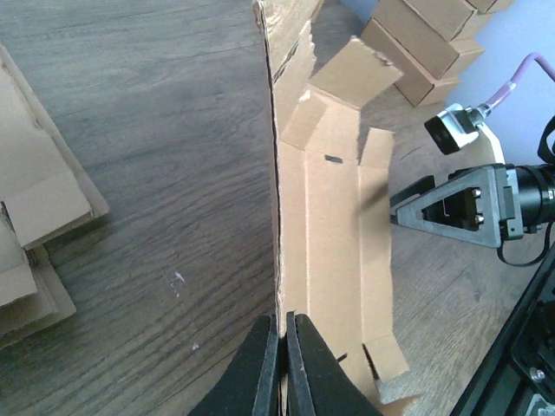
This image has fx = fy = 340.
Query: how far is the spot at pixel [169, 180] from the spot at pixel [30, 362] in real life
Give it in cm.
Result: ~19.5 centimeters
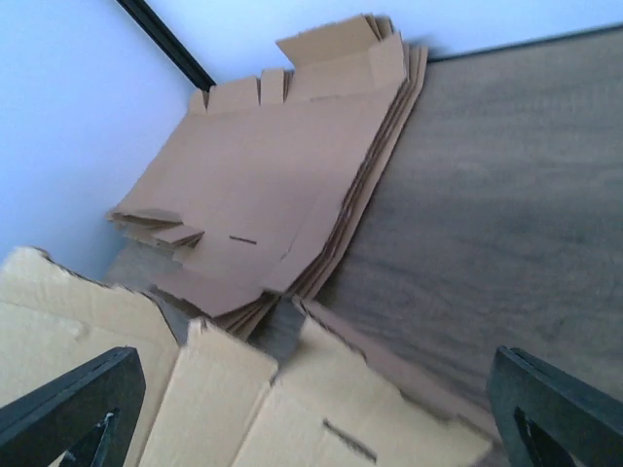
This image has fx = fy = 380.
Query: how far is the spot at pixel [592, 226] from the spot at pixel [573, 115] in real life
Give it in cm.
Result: ~12.4 centimeters
